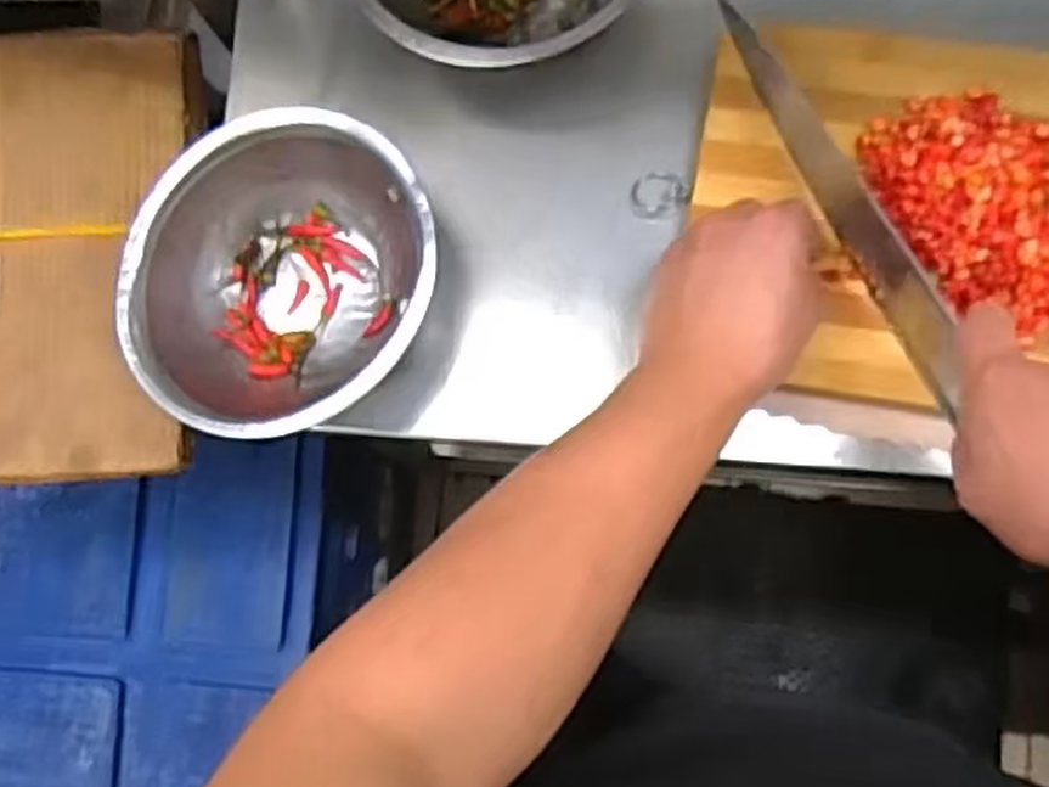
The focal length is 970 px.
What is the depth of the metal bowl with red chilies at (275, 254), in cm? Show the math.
Edge pixels: (275, 109), (275, 439)
Actual size ≈ 18.8 cm
Size in the image = 439 - 109 = 330 px
Distance from the camera = focal length · actual size / size in the image = 970 · 18.8 / 330 = 55.3 cm
